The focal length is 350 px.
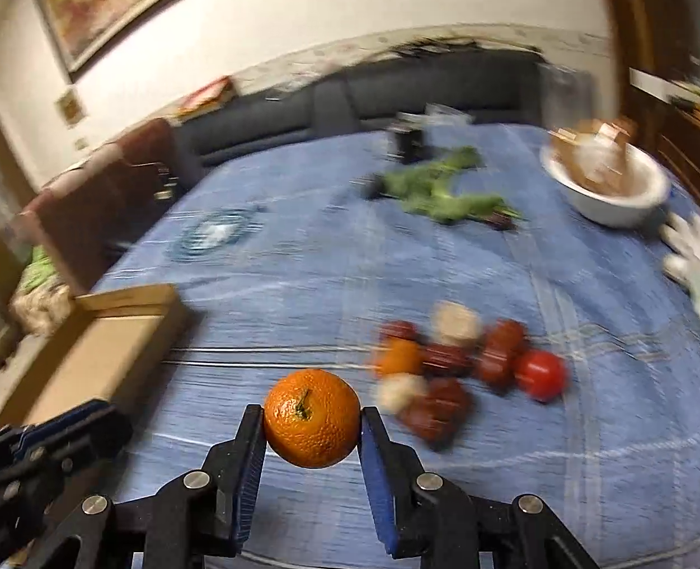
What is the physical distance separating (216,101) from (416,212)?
145.3 cm

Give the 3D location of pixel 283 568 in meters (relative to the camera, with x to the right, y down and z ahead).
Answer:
(-0.030, 0.147, 0.132)

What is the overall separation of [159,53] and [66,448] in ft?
6.799

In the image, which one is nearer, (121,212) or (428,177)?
(428,177)

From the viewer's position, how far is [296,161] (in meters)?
0.605

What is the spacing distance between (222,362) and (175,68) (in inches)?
74.99

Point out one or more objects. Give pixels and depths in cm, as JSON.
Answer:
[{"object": "tangerine", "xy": [312, 425], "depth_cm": 10.1}]

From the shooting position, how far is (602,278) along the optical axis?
0.768ft

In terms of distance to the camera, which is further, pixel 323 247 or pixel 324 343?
pixel 323 247

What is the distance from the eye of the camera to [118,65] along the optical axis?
1418 mm

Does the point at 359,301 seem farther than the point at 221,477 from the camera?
Yes

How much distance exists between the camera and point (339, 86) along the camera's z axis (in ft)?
3.878

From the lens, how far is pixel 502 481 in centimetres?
14.9

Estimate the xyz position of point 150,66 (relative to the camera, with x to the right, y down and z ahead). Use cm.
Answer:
(-106.4, -129.6, 142.5)

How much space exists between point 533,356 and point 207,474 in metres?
0.184

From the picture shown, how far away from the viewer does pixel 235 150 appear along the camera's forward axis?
4.691 feet

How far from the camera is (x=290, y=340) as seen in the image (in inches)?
10.46

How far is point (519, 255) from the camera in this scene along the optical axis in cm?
28.4
